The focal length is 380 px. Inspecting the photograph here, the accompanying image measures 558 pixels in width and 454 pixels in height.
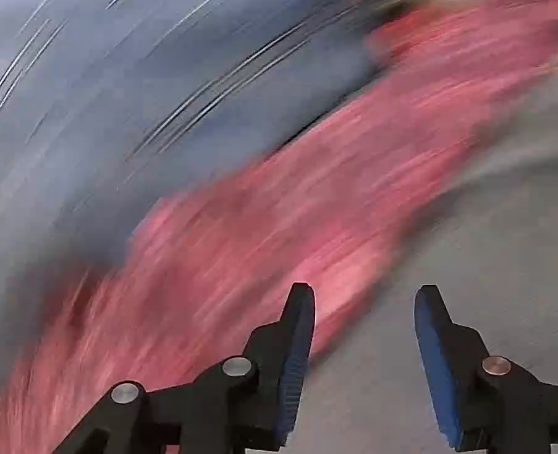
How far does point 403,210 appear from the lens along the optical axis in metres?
0.176

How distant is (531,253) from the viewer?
0.412 ft

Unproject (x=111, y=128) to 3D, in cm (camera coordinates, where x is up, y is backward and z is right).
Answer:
(8.3, -31.2, -15.5)

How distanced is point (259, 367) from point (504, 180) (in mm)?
132

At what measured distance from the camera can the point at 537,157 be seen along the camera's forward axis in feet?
0.449

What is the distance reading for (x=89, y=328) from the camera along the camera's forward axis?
34.9 centimetres

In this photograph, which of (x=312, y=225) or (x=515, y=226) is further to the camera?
(x=312, y=225)

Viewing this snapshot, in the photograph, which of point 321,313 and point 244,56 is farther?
point 244,56

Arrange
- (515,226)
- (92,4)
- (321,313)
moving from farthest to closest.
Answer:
(92,4) > (321,313) > (515,226)

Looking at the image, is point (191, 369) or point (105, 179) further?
point (105, 179)

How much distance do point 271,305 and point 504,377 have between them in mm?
143

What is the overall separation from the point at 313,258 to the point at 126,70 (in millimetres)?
231

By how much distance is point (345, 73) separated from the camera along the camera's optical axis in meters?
0.296

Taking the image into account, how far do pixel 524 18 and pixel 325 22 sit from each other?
16.1 centimetres

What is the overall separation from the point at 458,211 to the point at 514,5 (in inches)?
6.72

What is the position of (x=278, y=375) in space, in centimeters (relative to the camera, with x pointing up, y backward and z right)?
(-3.4, -8.2, -0.1)

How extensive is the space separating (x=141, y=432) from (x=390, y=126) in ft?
0.650

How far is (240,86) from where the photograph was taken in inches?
11.83

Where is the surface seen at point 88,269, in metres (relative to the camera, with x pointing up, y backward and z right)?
(-0.050, -0.386, -0.216)

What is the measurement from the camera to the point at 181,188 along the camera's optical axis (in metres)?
0.337

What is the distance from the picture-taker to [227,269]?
0.740 ft

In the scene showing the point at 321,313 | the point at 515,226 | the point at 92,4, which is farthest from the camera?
the point at 92,4

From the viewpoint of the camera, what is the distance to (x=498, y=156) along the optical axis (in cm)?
15.1
